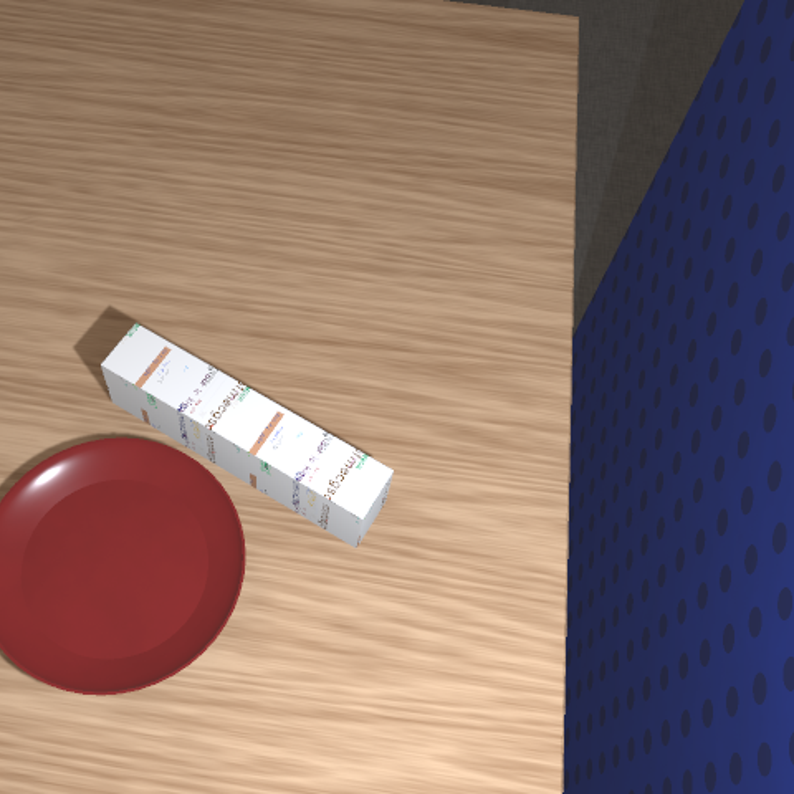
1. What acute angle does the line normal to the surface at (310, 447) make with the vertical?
0°
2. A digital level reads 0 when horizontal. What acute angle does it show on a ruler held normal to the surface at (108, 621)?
90°
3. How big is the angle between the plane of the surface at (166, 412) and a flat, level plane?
89°
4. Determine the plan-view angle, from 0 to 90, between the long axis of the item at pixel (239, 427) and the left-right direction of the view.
30°
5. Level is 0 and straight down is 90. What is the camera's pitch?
62°
